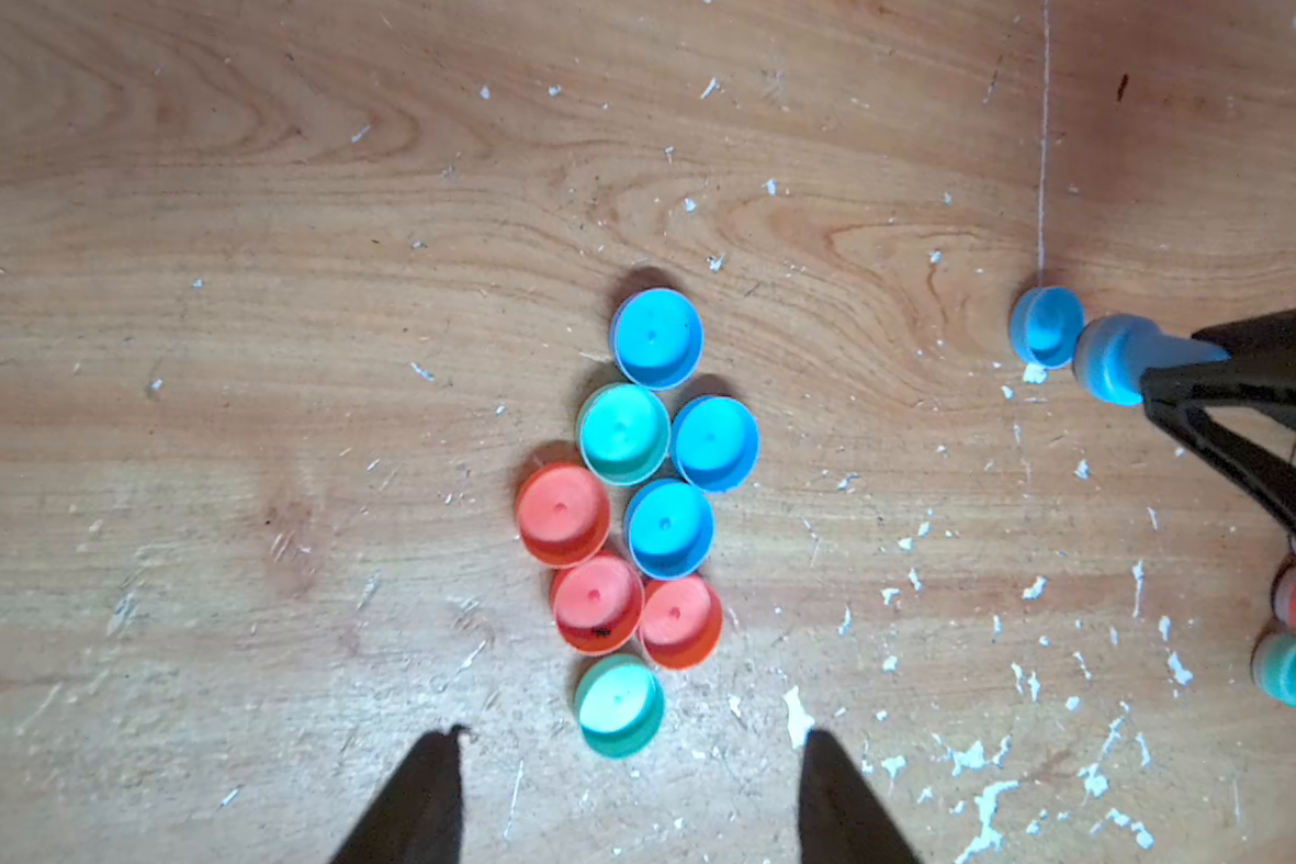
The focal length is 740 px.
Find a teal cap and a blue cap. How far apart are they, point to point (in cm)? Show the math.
Teal cap: at (621, 703), depth ≈ 21.7 cm
Blue cap: at (664, 515), depth ≈ 21.7 cm
Gap in the image plane ≈ 5.3 cm
Depth gap = 21.7 - 21.7 = 0.0 cm
Straight-line distance = √(gap in the image plane² + depth gap²) = √(5.3² + 0.0²) = 5.3 cm
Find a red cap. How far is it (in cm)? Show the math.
Pixel: (562, 505)
Edge pixels: (548, 467), (579, 562)
Size in the image = √((579 - 548)² + (562 - 467)²) = 100 px
True size ≈ 2.8 cm
Depth = focal length × true size / size in the image = 740 × 2.8 / 100 = 20.7 cm
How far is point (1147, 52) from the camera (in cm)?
26.5
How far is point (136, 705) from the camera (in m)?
0.179
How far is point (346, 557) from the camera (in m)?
0.192
